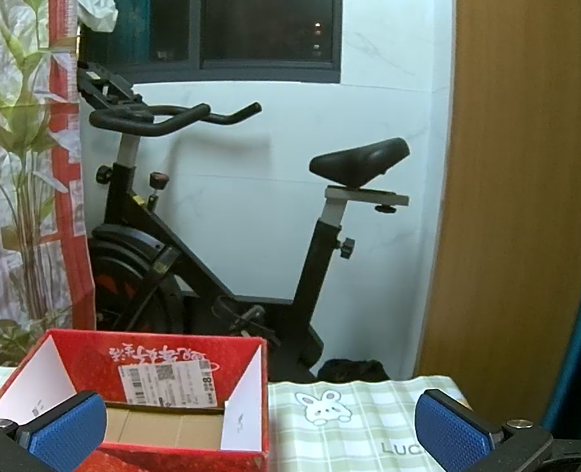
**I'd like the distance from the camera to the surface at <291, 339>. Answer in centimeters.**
Somewhere near 127.0 centimeters.

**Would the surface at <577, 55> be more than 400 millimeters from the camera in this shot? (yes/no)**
Yes.

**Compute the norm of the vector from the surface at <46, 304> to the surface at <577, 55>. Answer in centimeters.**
About 125.5 centimeters.

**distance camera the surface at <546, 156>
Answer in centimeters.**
Depth: 72.1 centimeters.

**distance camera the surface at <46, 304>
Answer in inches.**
I'd estimate 41.8 inches.

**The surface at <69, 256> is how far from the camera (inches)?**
That's 44.9 inches.

